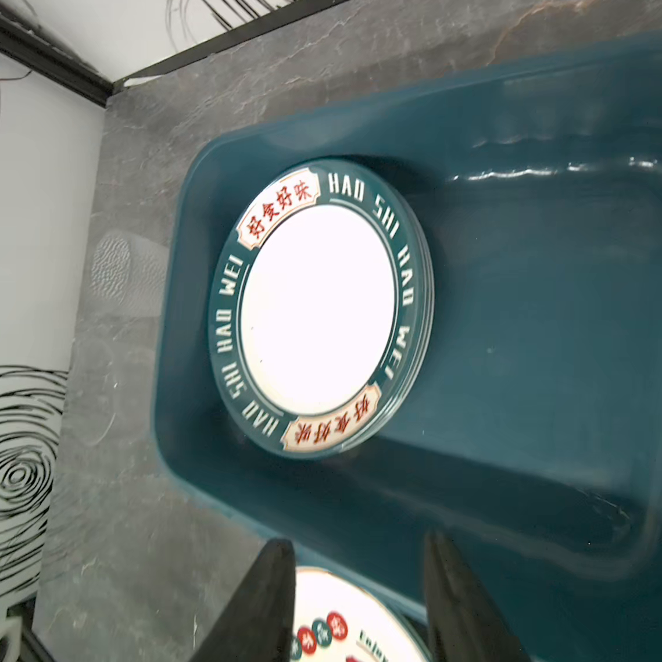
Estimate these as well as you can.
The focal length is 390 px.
Left/right offset of the blue bowl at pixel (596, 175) with respect to the end effector? Use m. -> right: 0.137
At what distance from the camera does the blue bowl appear? Use m. Leave out the unit. -> 0.218
How far above or below the gripper's pointing line is the blue bowl in the wrist camera image? Use m. -> up: 0.063
